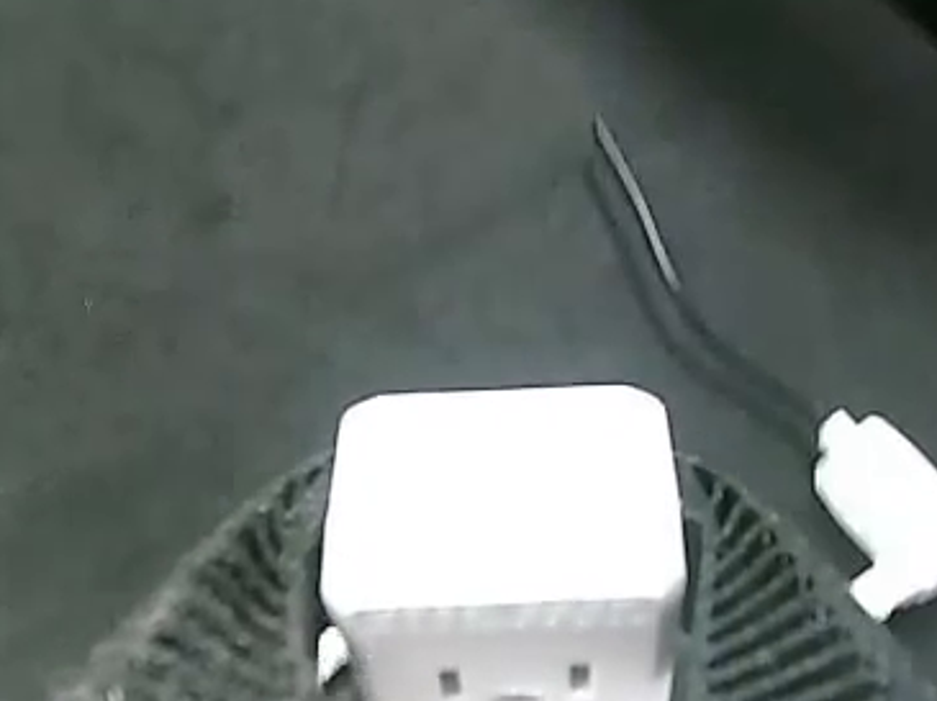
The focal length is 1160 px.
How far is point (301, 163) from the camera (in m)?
0.39
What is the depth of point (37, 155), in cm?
37.0
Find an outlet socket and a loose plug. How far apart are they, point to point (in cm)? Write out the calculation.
Outlet socket: pixel (509, 589), depth ≈ 10.7 cm
Loose plug: pixel (904, 517), depth ≈ 35.1 cm
Offset across the image ≈ 11.4 cm
Depth offset = 35.1 − 10.7 = 24.4 cm
Distance = √(offset across the image² + depth offset²) = √(11.4² + 24.4²) = 26.9 cm
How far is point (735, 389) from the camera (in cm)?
38.3
